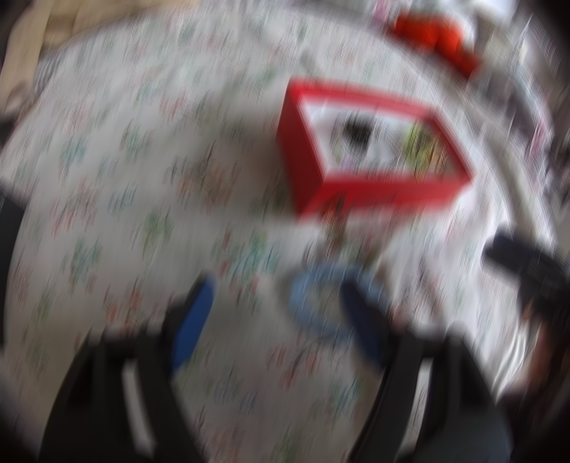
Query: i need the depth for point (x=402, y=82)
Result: It's 315 millimeters away.
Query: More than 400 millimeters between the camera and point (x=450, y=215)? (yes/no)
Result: no
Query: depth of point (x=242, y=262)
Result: The camera is 144 millimeters from point (x=242, y=262).
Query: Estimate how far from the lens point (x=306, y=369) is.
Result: Its depth is about 122 millimeters.
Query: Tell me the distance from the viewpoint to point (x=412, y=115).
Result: It's 178 millimeters away.
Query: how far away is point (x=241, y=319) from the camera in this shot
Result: It's roughly 130 millimeters from the lens.
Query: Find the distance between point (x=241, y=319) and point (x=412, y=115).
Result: Straight line: 248 millimeters.
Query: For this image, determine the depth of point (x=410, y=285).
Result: Its depth is about 154 millimeters.
